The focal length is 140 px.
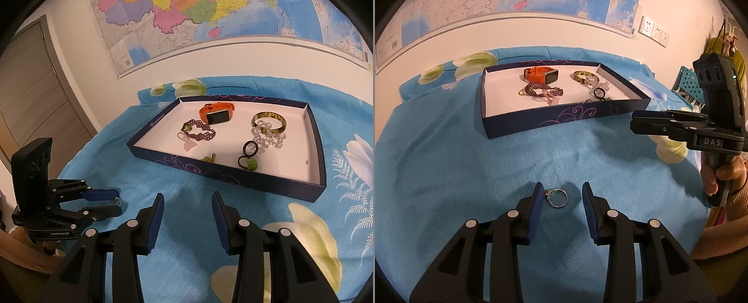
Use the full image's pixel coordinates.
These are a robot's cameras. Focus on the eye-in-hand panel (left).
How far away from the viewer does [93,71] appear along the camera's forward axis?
604mm

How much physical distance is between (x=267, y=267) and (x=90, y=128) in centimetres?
145.8

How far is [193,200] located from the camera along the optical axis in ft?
0.533

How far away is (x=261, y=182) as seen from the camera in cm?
13.1

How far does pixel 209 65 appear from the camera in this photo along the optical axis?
0.335 m

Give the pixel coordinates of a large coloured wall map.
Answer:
(210, 21)

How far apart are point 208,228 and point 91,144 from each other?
448 mm

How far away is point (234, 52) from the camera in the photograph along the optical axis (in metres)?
0.271

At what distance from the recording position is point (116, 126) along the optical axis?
41.9 centimetres

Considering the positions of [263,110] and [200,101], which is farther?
[200,101]

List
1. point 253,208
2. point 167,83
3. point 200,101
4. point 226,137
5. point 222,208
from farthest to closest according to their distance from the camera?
point 167,83
point 200,101
point 226,137
point 253,208
point 222,208

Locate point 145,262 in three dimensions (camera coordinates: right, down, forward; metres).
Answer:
(-0.045, 0.108, 0.122)

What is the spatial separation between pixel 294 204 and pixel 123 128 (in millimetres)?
419

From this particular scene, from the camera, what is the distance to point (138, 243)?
0.213 ft

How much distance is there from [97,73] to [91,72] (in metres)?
0.100

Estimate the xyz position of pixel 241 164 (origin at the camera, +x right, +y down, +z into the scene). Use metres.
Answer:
(0.068, 0.004, 0.173)

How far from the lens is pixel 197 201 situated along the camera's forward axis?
15.9cm

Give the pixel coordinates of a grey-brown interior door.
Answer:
(30, 98)

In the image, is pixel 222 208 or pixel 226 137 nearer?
pixel 222 208
